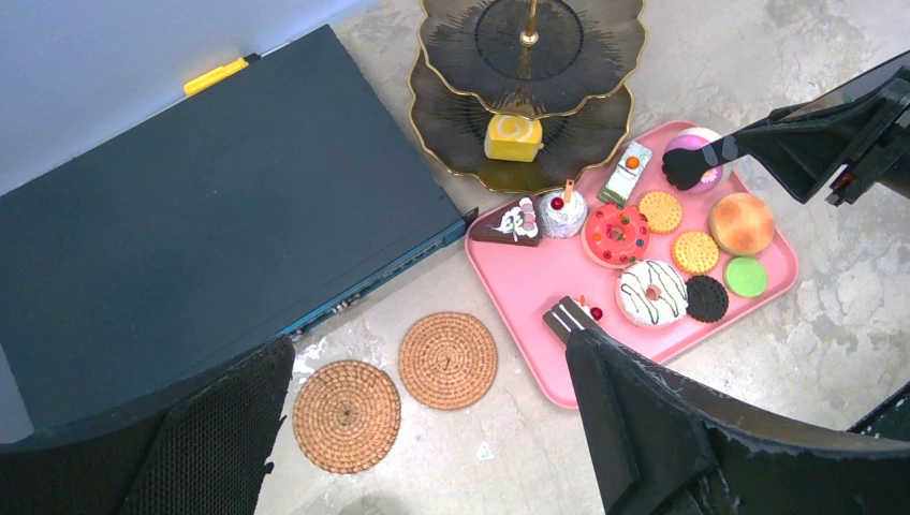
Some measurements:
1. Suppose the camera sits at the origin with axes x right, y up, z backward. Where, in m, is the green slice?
(0.295, -0.013, -0.479)
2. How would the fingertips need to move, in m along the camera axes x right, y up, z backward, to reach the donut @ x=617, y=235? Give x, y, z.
(0.167, 0.052, -0.325)
